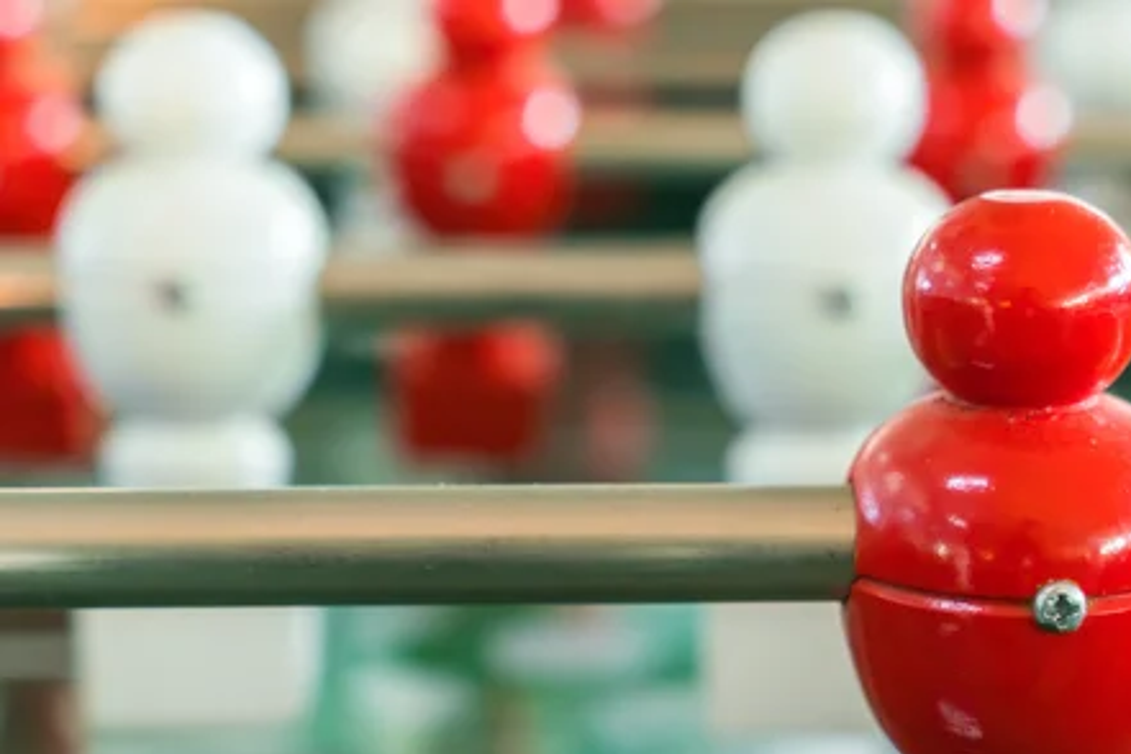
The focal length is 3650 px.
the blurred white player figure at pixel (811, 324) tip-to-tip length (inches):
5
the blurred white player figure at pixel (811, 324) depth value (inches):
24
